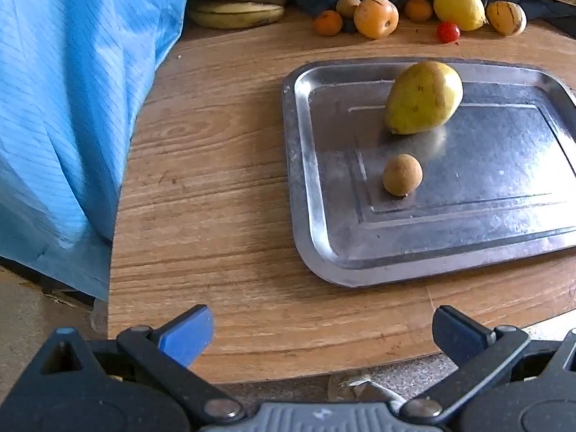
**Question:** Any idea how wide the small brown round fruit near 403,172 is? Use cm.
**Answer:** 3.1 cm

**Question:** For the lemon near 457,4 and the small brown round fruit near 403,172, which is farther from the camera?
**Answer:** the lemon

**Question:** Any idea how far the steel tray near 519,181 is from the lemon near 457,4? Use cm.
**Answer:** 21.8 cm

